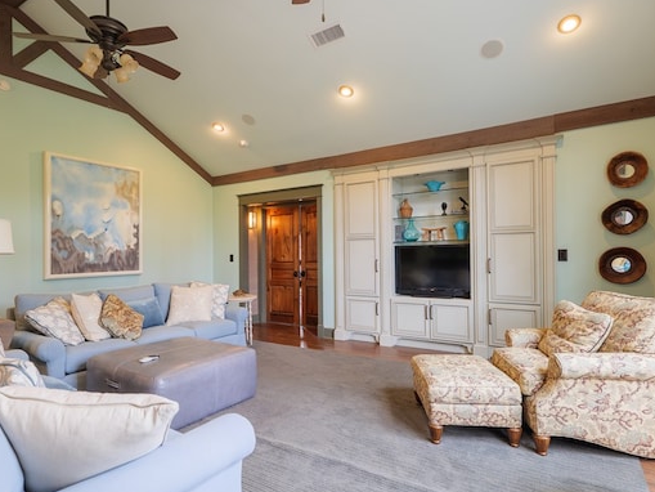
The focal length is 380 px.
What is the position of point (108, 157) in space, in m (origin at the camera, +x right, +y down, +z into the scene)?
(-2.98, -1.20, 5.13)

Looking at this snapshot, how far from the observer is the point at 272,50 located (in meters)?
4.01

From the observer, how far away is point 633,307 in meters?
2.54

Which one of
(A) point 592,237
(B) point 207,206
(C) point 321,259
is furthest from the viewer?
(B) point 207,206

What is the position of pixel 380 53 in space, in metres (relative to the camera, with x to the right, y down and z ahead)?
(0.51, -1.89, 3.82)

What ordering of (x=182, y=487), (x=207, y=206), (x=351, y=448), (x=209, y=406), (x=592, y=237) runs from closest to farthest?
(x=182, y=487)
(x=351, y=448)
(x=209, y=406)
(x=592, y=237)
(x=207, y=206)

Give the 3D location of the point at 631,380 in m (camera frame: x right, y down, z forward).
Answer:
(1.72, 0.76, 2.23)

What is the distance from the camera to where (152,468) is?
38.5 inches

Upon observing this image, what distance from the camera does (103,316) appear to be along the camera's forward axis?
3.60 metres

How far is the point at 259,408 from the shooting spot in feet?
9.75

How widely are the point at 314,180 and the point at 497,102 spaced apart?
8.50 ft

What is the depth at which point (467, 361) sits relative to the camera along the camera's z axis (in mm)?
2862

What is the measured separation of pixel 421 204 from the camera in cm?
521

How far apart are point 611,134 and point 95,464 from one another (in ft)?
15.8

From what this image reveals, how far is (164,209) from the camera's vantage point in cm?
589

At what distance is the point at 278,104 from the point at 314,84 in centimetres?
64

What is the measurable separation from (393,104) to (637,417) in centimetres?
354

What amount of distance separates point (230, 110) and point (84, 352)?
11.1 ft

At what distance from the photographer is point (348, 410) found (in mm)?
2952

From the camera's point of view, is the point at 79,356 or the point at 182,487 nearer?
the point at 182,487

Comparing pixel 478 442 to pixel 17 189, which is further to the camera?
pixel 17 189

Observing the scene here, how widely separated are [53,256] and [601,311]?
18.2 ft

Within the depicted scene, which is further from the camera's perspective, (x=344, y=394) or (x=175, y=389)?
(x=344, y=394)
